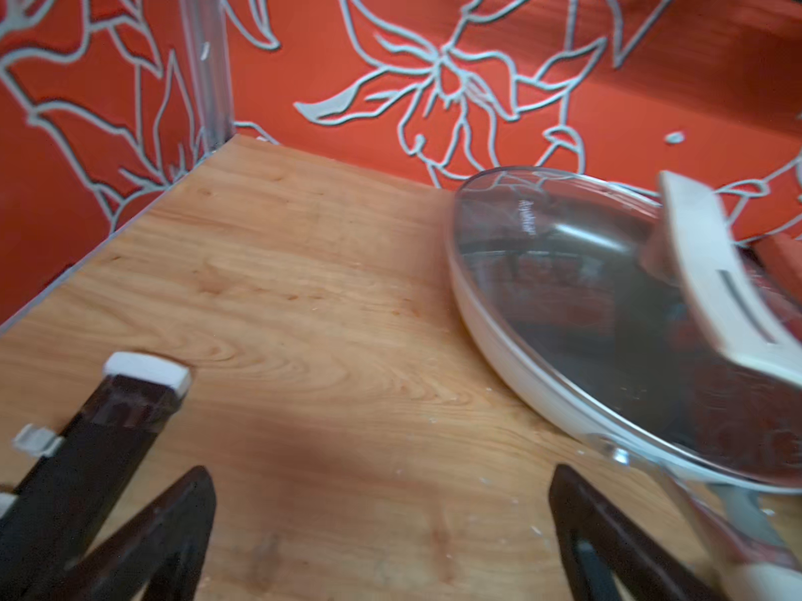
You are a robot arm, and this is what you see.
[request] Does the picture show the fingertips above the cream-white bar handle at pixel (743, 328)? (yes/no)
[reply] No.
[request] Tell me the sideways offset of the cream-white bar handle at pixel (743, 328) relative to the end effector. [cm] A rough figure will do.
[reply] The off-center distance of the cream-white bar handle at pixel (743, 328) from the gripper centerline is 16 cm right.
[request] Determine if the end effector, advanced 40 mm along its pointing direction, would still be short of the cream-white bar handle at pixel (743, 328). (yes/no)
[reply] Yes.
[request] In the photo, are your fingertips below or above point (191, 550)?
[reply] In the photo, the fingertips are above point (191, 550).
